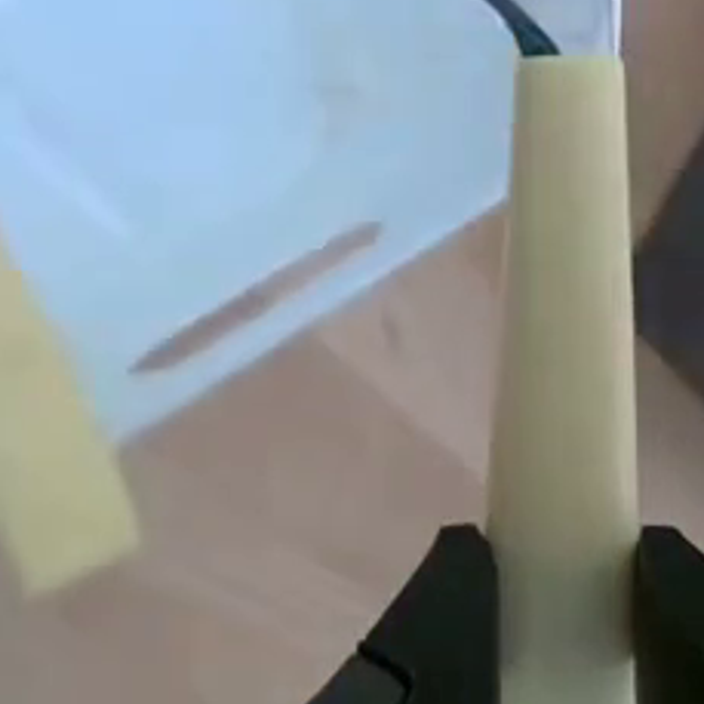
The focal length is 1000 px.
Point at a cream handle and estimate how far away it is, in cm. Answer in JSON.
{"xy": [564, 524], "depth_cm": 9.7}
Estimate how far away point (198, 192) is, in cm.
23.6
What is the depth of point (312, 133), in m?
0.250
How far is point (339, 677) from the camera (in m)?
0.072
